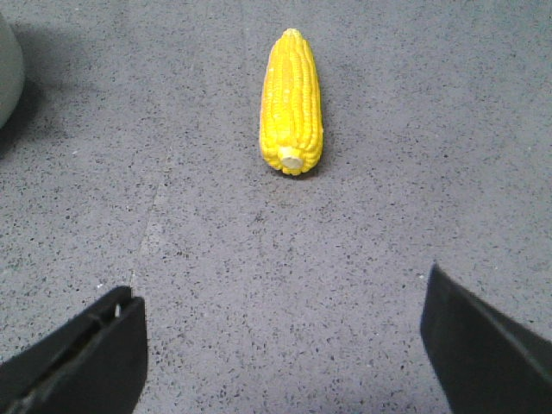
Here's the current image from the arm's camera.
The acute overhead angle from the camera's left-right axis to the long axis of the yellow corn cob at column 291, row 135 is 89 deg.
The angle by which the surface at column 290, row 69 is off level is 5 deg.
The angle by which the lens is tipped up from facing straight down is 36 deg.
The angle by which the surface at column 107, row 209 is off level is 0 deg.
